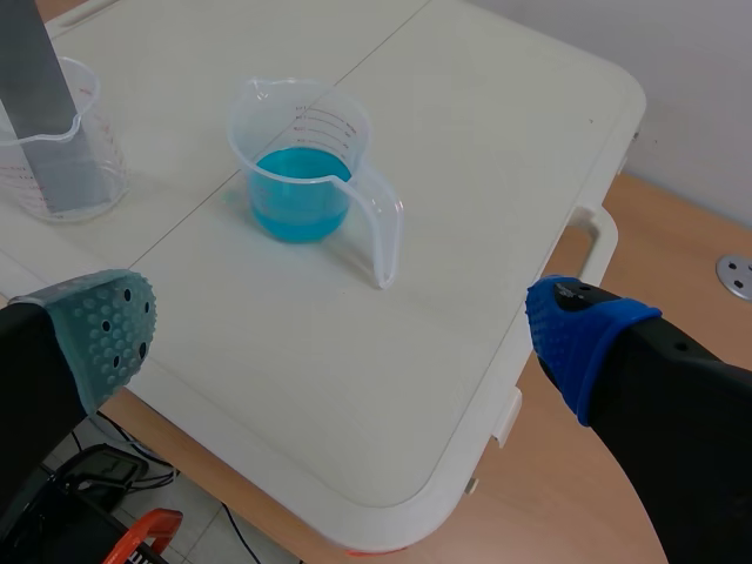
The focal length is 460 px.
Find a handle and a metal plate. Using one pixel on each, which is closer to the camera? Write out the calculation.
Handle: pixel (593, 220), depth ~ 41.3 cm
Metal plate: pixel (732, 267), depth ~ 68.3 cm
Compare the depths: 41.3 < 68.3
Answer: handle
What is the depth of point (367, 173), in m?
0.300
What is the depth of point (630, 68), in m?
0.631
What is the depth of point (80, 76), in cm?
32.1
